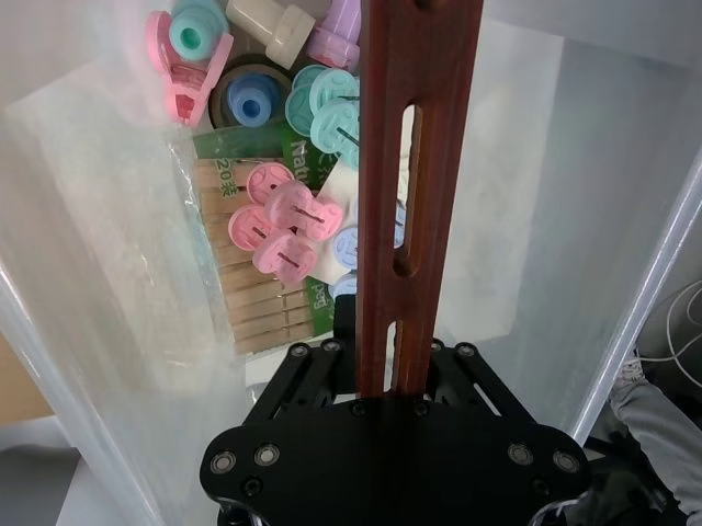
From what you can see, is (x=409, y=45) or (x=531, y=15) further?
(x=531, y=15)

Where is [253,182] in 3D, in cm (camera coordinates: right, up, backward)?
(-5.0, 4.3, -22.9)

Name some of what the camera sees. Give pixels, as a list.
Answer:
- handle bar (422, 132)
- basket (99, 273)

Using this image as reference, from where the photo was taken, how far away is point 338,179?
0.227 m

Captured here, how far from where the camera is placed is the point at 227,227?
23.5 centimetres

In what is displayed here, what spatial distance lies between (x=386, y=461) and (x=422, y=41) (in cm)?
9.7

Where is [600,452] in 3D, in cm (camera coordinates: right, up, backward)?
(86.3, -64.7, -146.0)

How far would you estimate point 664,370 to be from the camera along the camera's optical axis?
1.299m

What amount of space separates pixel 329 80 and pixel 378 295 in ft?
0.406

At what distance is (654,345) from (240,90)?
1.491 m

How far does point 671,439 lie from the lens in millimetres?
1109

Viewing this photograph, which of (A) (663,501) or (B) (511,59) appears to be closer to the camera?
(B) (511,59)

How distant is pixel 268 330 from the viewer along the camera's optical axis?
28.1cm

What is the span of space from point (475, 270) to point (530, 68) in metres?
0.143

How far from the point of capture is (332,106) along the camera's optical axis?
0.200 metres

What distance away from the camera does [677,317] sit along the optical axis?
4.139ft

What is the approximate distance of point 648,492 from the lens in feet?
4.544

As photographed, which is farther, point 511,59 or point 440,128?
point 511,59
